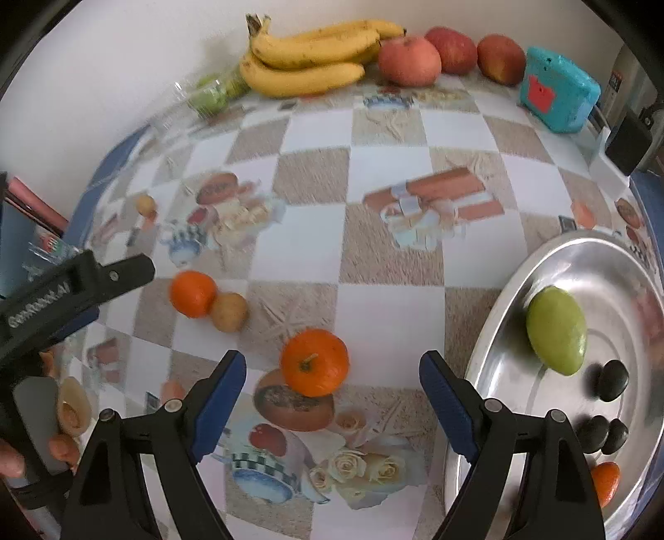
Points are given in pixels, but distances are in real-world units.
The Euclidean distance from the point at column 231, row 484 to the point at column 239, row 340 measures 107 millimeters.
Measured from the camera, the point at column 317, row 496 is 116 millimeters away.
Relative to the camera, the point at column 411, row 312 sits at a depth of 142 millimeters.
The z-distance from the camera to the point at column 261, row 79 is 226 millimeters.
The distance from the camera to the point at column 291, row 205 comes out to 186 millimeters.
The point at column 239, row 340 appears at a camera distance of 161 millimeters.
In this image, the depth of the point at column 231, row 484 is roughly 127 millimeters.
